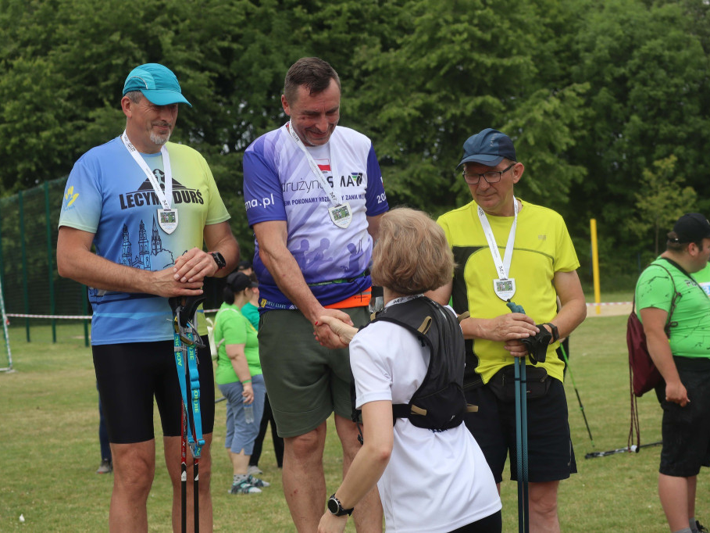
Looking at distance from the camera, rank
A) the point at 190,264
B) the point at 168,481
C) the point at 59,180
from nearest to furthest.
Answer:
the point at 190,264 < the point at 168,481 < the point at 59,180

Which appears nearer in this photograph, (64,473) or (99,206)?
(99,206)

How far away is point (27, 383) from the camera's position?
1577cm

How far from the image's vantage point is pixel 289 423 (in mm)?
3969

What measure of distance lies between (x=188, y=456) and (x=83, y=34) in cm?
3411

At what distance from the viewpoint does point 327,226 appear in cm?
405

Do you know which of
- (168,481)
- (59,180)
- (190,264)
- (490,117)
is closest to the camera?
(190,264)

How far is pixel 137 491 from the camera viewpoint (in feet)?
12.3

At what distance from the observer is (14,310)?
83.9ft

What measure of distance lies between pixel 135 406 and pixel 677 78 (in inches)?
1679

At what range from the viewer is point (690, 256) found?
549 centimetres

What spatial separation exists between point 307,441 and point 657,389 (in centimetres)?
269

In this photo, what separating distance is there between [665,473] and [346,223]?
2.79 metres

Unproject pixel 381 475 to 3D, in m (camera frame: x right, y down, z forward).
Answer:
(0.09, 0.69, 2.90)

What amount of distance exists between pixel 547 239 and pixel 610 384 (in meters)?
9.31

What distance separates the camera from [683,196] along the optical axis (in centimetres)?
3883

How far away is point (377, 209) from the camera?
437 cm

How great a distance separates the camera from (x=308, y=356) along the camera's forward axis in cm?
396

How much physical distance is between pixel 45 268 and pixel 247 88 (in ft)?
49.2

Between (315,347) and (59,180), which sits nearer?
(315,347)

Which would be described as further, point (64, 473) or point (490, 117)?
point (490, 117)

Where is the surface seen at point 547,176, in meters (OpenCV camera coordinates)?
(8.03, -3.77, 36.85)

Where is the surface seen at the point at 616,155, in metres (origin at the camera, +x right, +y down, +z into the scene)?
(12.69, -5.40, 42.81)
